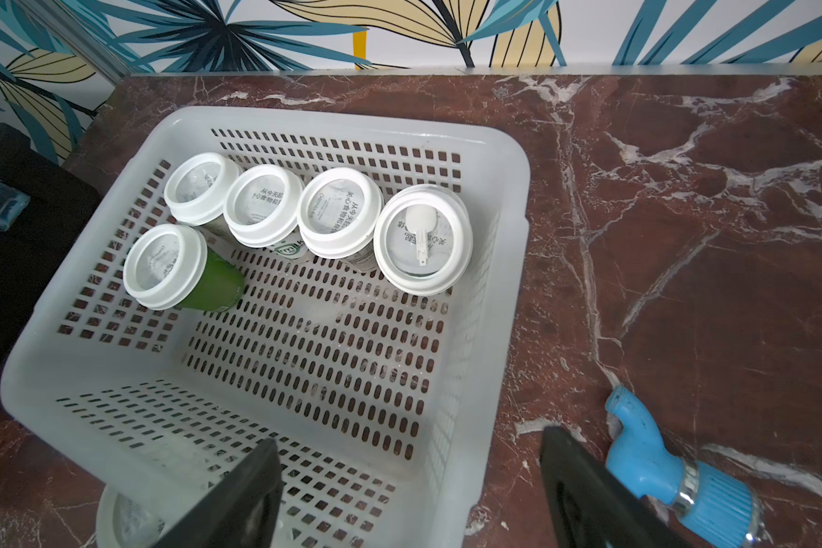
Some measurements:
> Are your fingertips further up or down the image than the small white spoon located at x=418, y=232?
Down
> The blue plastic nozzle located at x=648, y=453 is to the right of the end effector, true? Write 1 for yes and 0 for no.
1
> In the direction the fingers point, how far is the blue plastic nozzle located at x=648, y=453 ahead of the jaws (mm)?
Approximately 67 millimeters
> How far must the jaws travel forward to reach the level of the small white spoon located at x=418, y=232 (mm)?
Approximately 153 millimeters
